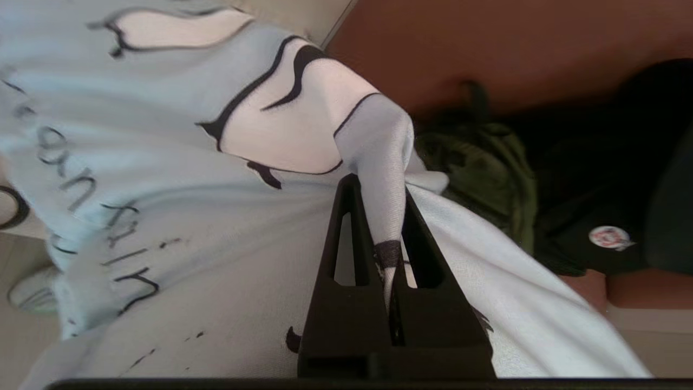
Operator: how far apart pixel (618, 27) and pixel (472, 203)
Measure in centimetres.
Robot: 32.7 centimetres
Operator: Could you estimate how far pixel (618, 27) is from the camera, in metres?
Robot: 0.394 metres
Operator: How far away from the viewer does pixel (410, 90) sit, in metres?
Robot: 0.647 metres
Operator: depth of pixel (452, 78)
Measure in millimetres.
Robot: 572 millimetres
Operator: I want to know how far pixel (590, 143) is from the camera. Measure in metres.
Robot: 0.529 metres
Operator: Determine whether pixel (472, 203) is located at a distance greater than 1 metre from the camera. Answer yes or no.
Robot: no
